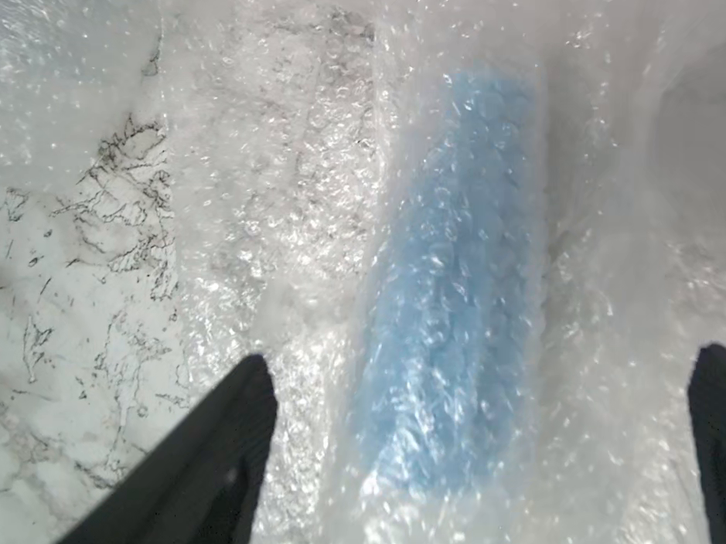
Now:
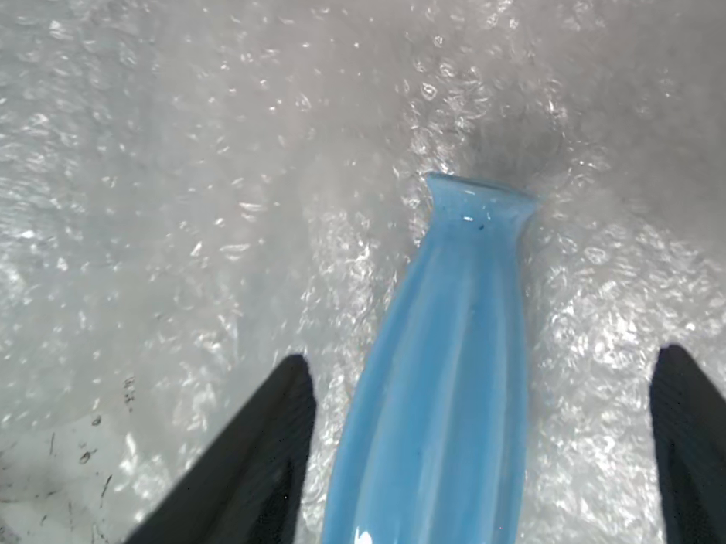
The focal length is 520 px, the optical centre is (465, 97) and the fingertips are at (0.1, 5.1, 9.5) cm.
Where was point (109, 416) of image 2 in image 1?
[58, 230]
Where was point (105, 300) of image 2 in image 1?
[69, 104]
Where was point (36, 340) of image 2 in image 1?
[12, 114]
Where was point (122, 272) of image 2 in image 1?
[85, 86]
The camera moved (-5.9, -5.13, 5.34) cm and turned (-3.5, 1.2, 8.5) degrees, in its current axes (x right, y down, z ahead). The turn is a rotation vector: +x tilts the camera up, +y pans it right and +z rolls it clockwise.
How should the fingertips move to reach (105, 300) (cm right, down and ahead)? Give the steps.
Same point in image 1: (69, 104)
Lens distortion: small
Corrected for the turn = (69, 104) rotated by (3.5, -1.2, -8.5) degrees = (56, 132)
Parallax in y = 132 - 300 = -168 px
Pixels from centre = 132 - 97 = 35 px
Depth = (focal length × move down - pixels from centre × move ahead) / parallax = (520 × (-5.13) - 35 × 5.34) / (-168) = (-2667.6 - 186.9) / (-168) = -2854.5 / (-168) = 17.0 cm
Right of the camera ≈ -11.8 cm
Down from the camera ≈ 6.2 cm
From the fingertips = (right, down, depth) - fingertips = (-11.8, 6.2, 17.0) - (0.1, 5.1, 9.5) = (-11.9, 1.1, 7.5) cm
Between the fingers? no
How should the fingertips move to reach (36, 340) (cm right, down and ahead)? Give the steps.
Same point in image 1: (12, 114)
Lens distortion: small
Corrected for the turn = (12, 114) rotated by (3.5, -1.2, -8.5) degrees = (0, 151)
Parallax in y = 151 - 340 = -189 px
Pixels from centre = 151 - 97 = 54 px
Depth = (focal length × move down - pixels from centre × move ahead) / parallax = (520 × (-5.13) - 54 × 5.34) / (-189) = (-2667.6 - 288.36) / (-189) = -2955.96 / (-189) = 15.6 cm
Right of the camera ≈ -12.8 cm
Down from the camera ≈ 6.9 cm
From the fingertips = (right, down, depth) - fingertips = (-12.8, 6.9, 15.6) - (0.1, 5.1, 9.5) = (-12.9, 1.8, 6.1) cm
Between the fingers? no
